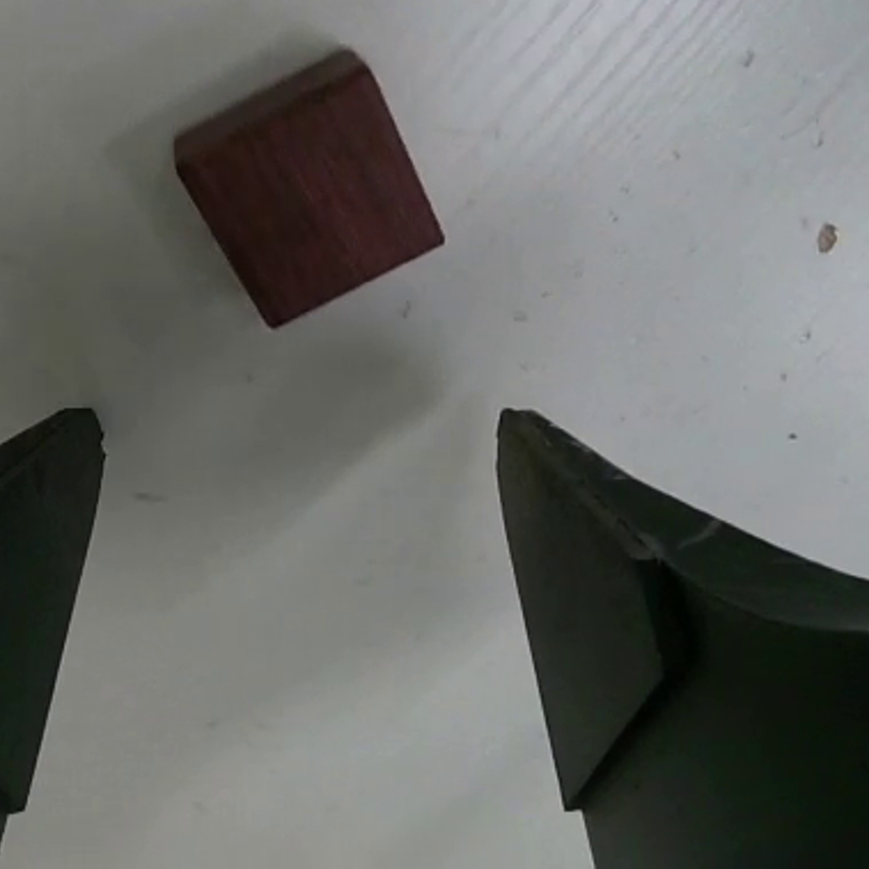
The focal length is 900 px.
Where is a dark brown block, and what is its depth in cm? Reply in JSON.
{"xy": [303, 182], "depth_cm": 12.7}
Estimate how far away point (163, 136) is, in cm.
13.1
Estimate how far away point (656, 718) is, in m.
0.077
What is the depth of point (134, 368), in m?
0.149
